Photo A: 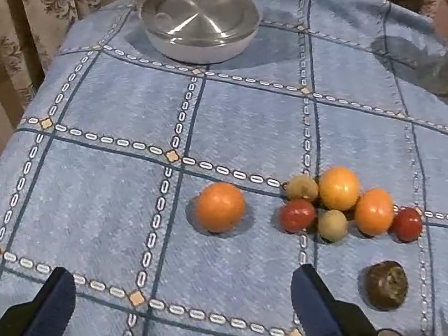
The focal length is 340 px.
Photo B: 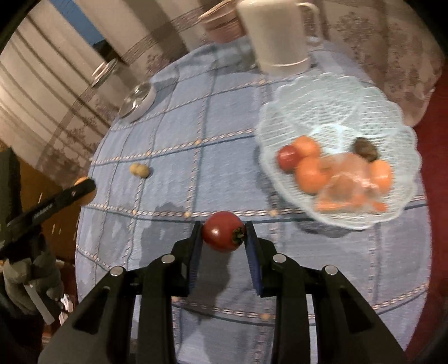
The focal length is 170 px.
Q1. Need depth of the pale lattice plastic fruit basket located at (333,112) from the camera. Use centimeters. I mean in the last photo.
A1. The depth is 20.6 cm.

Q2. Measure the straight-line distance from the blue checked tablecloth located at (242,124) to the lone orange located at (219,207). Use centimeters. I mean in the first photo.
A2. Close to 11.0 cm.

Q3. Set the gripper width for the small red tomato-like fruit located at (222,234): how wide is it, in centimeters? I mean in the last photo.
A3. Somewhere near 2.9 cm.

